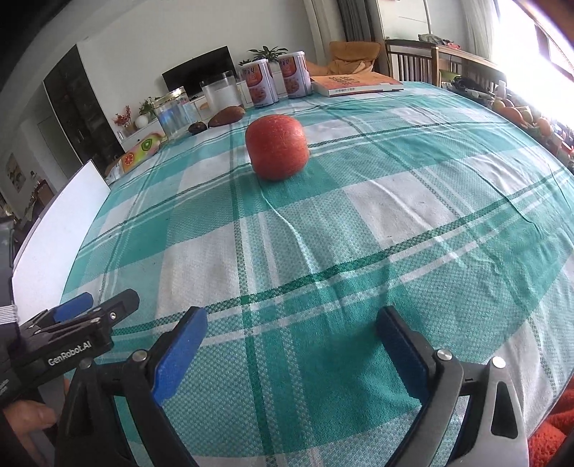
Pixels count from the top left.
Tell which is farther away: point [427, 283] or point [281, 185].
Point [281, 185]
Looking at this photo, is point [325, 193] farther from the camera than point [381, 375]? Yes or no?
Yes
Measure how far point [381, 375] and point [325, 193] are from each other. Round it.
About 15 centimeters
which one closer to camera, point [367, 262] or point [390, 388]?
Point [390, 388]
